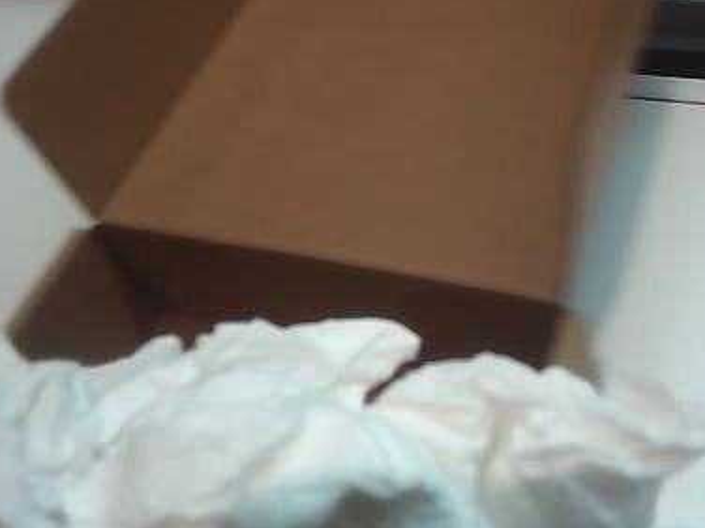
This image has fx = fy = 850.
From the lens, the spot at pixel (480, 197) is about 28.6cm away.
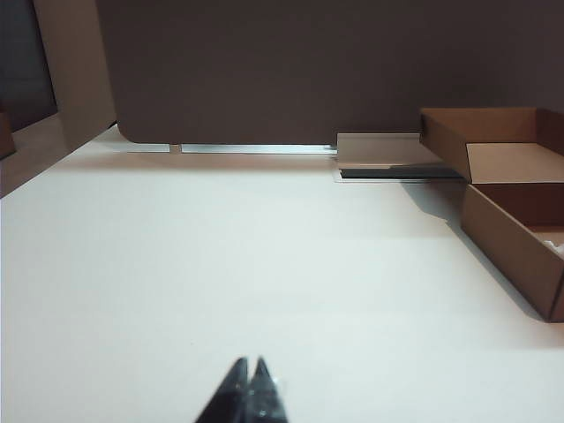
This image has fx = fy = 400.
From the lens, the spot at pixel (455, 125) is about 65.7cm away.
